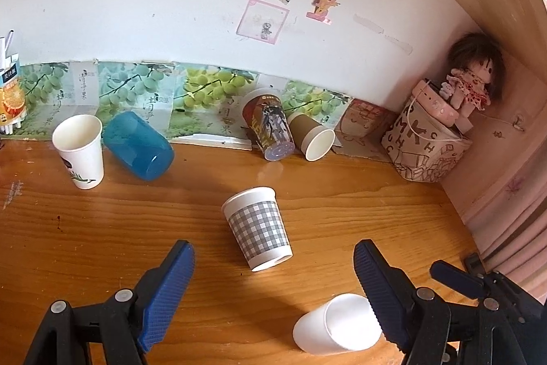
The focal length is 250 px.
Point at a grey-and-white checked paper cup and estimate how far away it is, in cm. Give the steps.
Position in the image: (258, 233)
Edges: (235, 239), (281, 218)
Size in pixels = sqrt((281 - 235)^2 + (239 - 218)^2) = 51 px
Physical size: about 6.0 cm
Depth = focal length * physical size / size in pixels = 250 * 6.0 / 51 = 29.4 cm
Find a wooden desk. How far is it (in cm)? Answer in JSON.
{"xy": [67, 243], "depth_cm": 23.1}
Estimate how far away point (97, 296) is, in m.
0.210
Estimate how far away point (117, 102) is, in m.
0.413
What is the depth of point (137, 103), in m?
0.429
